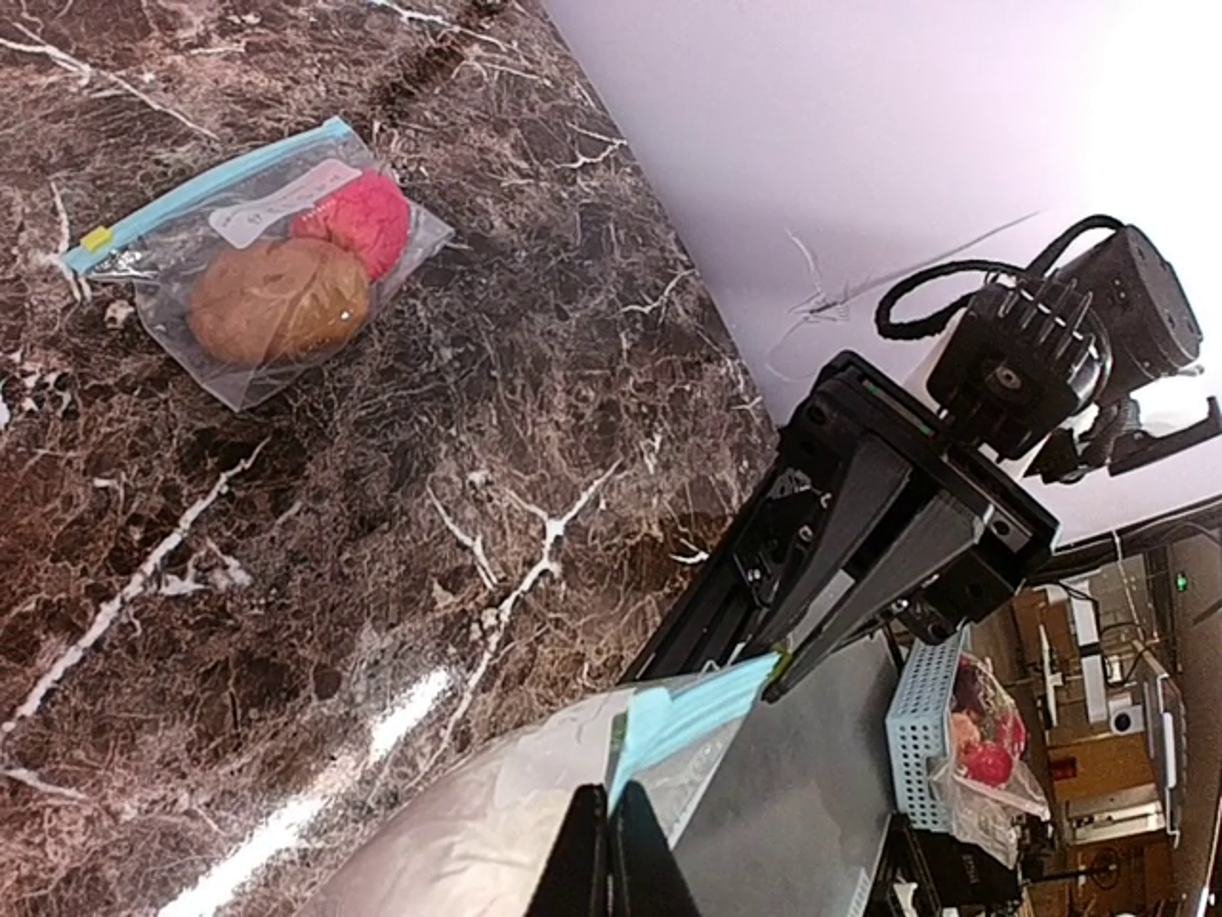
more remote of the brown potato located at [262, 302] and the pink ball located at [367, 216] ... the pink ball
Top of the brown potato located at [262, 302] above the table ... 6.1 cm
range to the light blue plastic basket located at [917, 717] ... 70.6 cm
